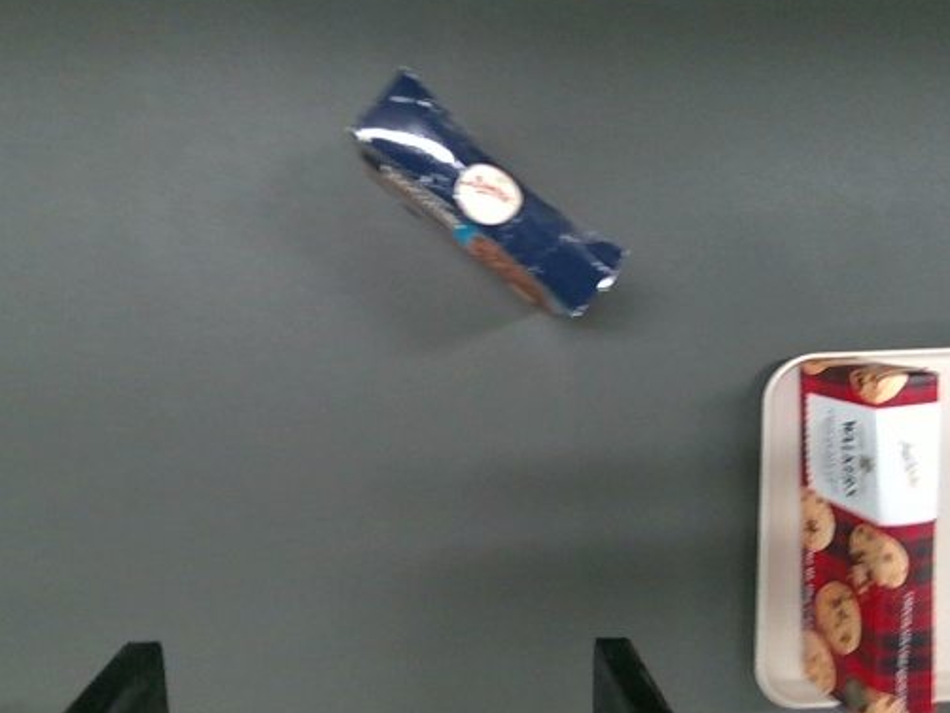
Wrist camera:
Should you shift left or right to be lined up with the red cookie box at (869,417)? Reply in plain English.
For alignment with the red cookie box at (869,417), the direction of travel is right.

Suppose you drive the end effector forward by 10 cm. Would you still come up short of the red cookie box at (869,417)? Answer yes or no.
Yes.

